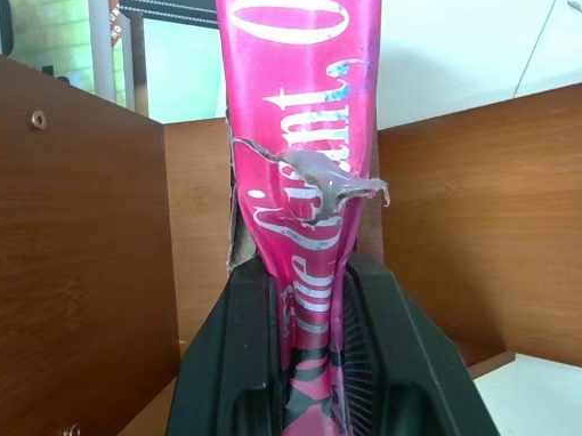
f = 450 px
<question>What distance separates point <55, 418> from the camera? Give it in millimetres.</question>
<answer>Estimated at 184 millimetres.</answer>
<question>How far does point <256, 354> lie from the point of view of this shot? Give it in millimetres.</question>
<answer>Maybe 65 millimetres.</answer>
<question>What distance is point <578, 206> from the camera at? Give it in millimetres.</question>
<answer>Around 262 millimetres.</answer>
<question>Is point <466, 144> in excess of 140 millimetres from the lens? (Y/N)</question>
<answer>Y.</answer>
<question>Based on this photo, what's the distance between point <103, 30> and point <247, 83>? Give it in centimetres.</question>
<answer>The distance is about 20.9 centimetres.</answer>
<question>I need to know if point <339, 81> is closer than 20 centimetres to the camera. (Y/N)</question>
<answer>Y.</answer>
